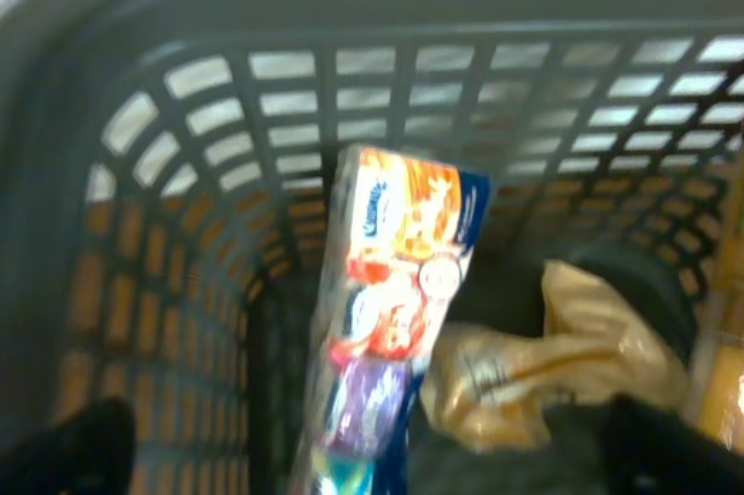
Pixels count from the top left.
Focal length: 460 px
The basket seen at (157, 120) is the target. How far do I shift sideways and vertically to align?
a) left 0.096 m; down 0.039 m b) right 0.096 m; down 0.039 m c) right 0.096 m; up 0.039 m d) left 0.096 m; up 0.039 m
Answer: d
Tell me how much farther the gripper must advance to line up with the basket.
a) 0.130 m b) 0.560 m c) 0.270 m d) 1.164 m
Answer: a
